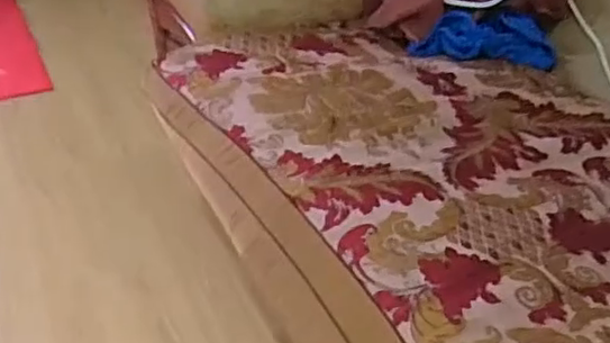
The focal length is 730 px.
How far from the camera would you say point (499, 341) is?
2.230ft

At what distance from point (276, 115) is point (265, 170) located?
12.9cm

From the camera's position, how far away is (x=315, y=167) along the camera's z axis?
93.4 centimetres

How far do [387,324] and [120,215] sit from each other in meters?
1.102

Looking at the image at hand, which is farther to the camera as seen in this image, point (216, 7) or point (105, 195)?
point (105, 195)

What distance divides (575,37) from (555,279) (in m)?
0.643

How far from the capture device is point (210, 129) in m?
1.070

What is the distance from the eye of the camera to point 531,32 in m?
1.276

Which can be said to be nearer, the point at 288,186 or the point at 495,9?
the point at 288,186

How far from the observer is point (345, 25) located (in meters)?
1.350

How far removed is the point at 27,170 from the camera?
183.4cm

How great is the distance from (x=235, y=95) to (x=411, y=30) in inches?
14.76

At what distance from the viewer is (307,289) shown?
0.798 meters

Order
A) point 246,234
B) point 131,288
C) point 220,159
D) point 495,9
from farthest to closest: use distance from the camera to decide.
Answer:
point 131,288 → point 495,9 → point 220,159 → point 246,234

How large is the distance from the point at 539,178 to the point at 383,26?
20.58 inches

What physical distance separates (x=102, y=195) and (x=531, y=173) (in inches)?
45.30

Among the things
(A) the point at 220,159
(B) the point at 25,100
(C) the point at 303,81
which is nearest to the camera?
(A) the point at 220,159

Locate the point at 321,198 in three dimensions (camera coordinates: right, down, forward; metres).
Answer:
(0.021, 0.032, 0.886)

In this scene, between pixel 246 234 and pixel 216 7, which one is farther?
pixel 216 7

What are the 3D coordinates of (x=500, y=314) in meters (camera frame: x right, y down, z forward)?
(0.189, 0.137, 0.705)

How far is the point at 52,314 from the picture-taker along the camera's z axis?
1.406m

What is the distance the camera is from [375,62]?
1213mm

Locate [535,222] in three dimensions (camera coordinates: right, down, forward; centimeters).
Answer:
(26.4, 5.7, 83.1)
